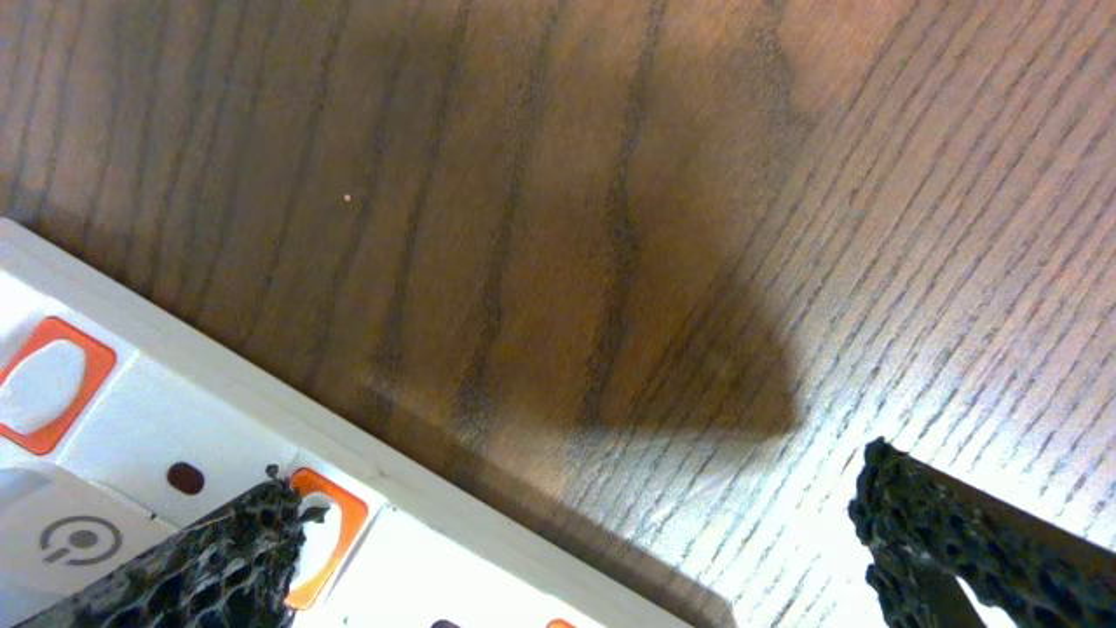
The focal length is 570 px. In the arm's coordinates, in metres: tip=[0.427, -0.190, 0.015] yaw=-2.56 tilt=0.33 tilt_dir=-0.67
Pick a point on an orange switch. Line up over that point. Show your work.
Orange switch: pixel (56, 372)
Where the gripper would land: (563, 467)
Gap right in the picture ≈ -0.088 m
Gap up in the picture ≈ 0.022 m
Picture right, in the arm's axes = (cos(yaw), sin(yaw)) = (cos(-2.56), sin(-2.56)) = (-0.836, -0.549)
Picture up, in the arm's axes = (-sin(yaw), cos(yaw)) = (0.549, -0.836)
Move = gap right · picture right + gap up · picture up = -0.088 · (-0.836, -0.549) + 0.022 · (0.549, -0.836) = (0.086, 0.030) m
Target = tip + move = (0.427, -0.190) + (0.086, 0.030) = (0.513, -0.160) m
Distance to move = √(0.086² + 0.030²) = 0.091 m
Already lined up (within 0.02 m)? 0.091 ≥ 0.02, so no
